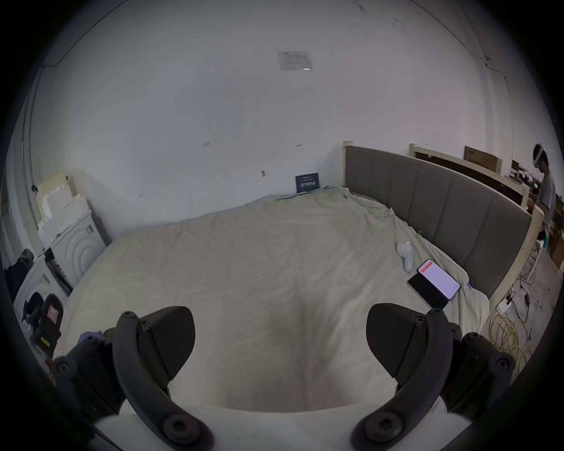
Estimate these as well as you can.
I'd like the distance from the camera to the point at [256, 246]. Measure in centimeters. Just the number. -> 68.2
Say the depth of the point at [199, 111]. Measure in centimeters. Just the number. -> 82.7
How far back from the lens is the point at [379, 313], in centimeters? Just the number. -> 7.8
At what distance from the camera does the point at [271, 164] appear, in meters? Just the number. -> 1.102
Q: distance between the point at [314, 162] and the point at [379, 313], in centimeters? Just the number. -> 119.8
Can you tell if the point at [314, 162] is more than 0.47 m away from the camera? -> Yep.
